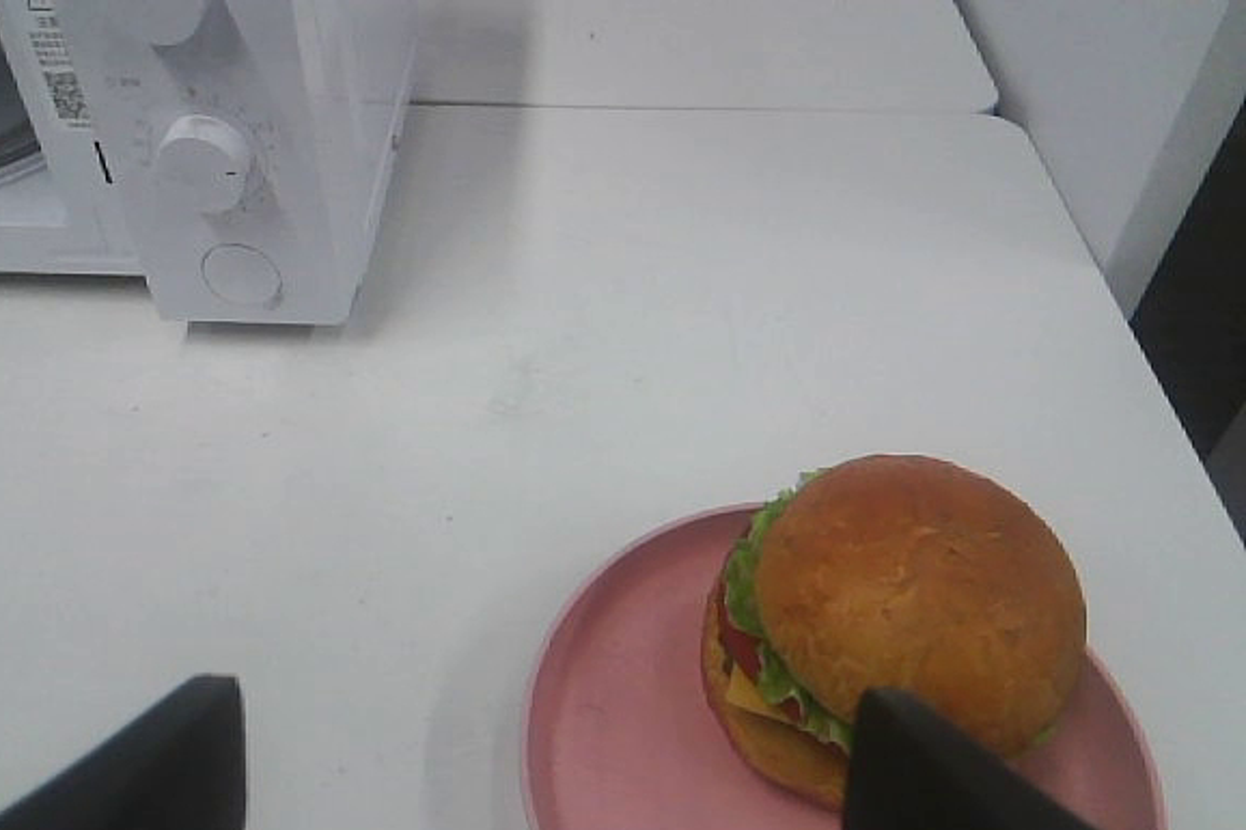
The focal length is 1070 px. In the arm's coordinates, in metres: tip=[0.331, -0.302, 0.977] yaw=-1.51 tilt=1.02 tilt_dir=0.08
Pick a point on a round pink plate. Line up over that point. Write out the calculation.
Round pink plate: at (643, 800)
Spot straight below the gripper: below the image
Offset right in the image: about 0.028 m
Offset up in the image: about 0.088 m
Image right, in the arm's axes = (cos(yaw), sin(yaw)) = (cos(-1.51), sin(-1.51)) = (0.061, -0.998)
Image up, in the arm's axes = (-sin(yaw), cos(yaw)) = (0.998, 0.061)
Move = offset right * image right + offset up * image up = 0.028 * (0.061, -0.998) + 0.088 * (0.998, 0.061) = (0.090, -0.023) m
Target = tip + move = (0.331, -0.302) + (0.090, -0.023) = (0.421, -0.325) m
Distance to move = sqrt(0.090^2 + (-0.023)^2) = 0.093 m
Lined up already (within 0.02 m)? 0.093 >= 0.02, so no
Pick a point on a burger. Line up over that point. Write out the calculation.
Burger: at (902, 617)
Spot straight below the gripper: below the image
Offset right in the image: about 0.099 m
Offset up in the image: about 0.107 m
Image right, in the arm's axes = (cos(yaw), sin(yaw)) = (cos(-1.51), sin(-1.51)) = (0.061, -0.998)
Image up, in the arm's axes = (-sin(yaw), cos(yaw)) = (0.998, 0.061)
Move = offset right * image right + offset up * image up = 0.099 * (0.061, -0.998) + 0.107 * (0.998, 0.061) = (0.113, -0.092) m
Target = tip + move = (0.331, -0.302) + (0.113, -0.092) = (0.444, -0.394) m
Distance to move = sqrt(0.113^2 + (-0.092)^2) = 0.146 m
Lined up already (within 0.02 m)? 0.146 >= 0.02, so no
